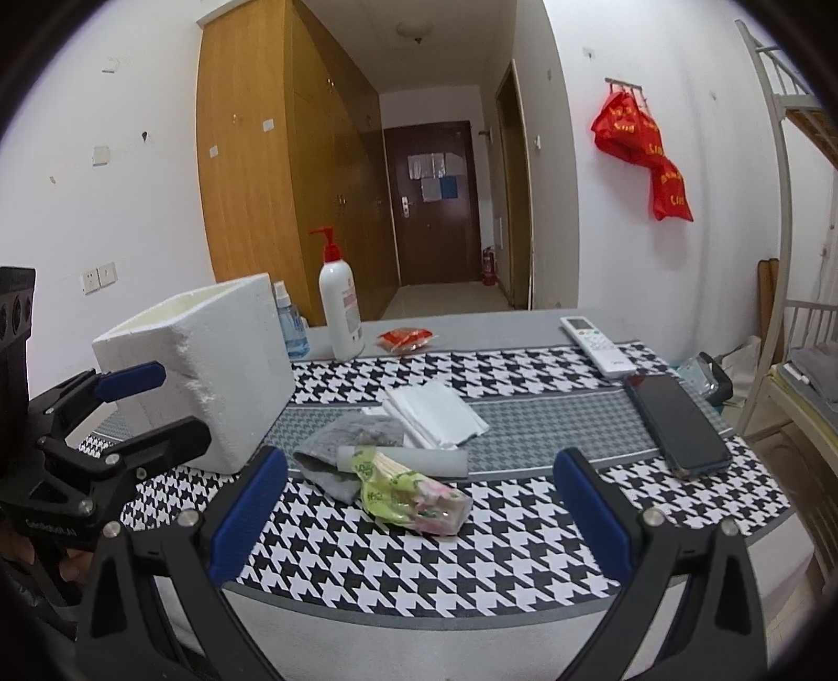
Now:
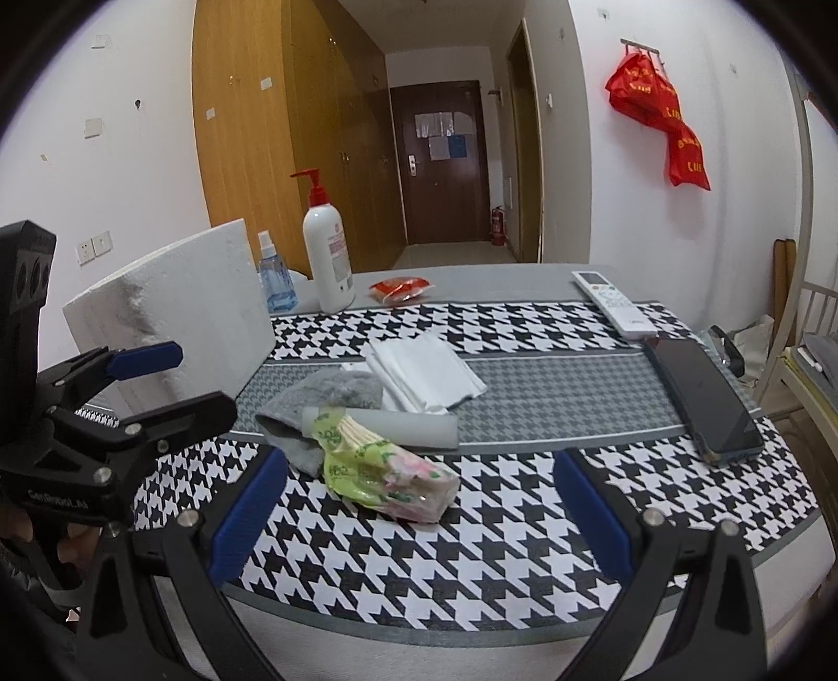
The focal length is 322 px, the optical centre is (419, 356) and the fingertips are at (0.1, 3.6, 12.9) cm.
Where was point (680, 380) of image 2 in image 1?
[655, 411]
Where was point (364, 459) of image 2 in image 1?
[397, 486]
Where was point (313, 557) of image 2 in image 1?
[354, 568]
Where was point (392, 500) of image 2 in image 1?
[420, 517]
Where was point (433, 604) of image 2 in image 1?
[458, 597]
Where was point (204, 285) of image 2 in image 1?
[238, 336]
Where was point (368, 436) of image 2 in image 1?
[398, 467]
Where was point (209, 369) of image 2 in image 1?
[243, 412]
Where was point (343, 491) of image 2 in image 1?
[378, 513]
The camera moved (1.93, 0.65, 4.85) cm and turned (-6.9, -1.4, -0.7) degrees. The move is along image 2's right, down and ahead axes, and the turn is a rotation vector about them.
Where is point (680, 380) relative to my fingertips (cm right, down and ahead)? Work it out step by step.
Same point in image 1: (655, 411)
Lens distortion: too large to triangulate
Depth by eye ≈ 21.3 cm
Right of the camera ≈ 23.0 cm
Down from the camera ≈ 2.1 cm
Offset = (right, down, depth) - fingertips = (23.0, 2.1, 21.3) - (0.1, 3.6, 12.9) = (22.9, -1.5, 8.4) cm
Between the fingers? no
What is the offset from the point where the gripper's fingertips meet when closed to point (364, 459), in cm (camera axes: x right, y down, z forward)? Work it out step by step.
Same point in image 1: (397, 486)
Lens distortion: small
Corrected for the turn = (397, 486) rotated by (6.9, 1.4, 0.7) degrees = (404, 442)
Disparity in x = 404 - 364 = 40 px
Pixels from centre = 404 - 419 = -15 px
Depth = (focal length × move right - pixels from centre × move ahead) / disparity = (322 × 1.93 - (-15) × 4.85) / 40 = (621.46 - (-72.75)) / 40 = 694.21 / 40 = 17.4 cm
Right of the camera ≈ -3.1 cm
Down from the camera ≈ 5.8 cm
Offset = (right, down, depth) - fingertips = (-3.1, 5.8, 17.4) - (0.1, 3.6, 12.9) = (-3.2, 2.2, 4.5) cm
Between the fingers? no
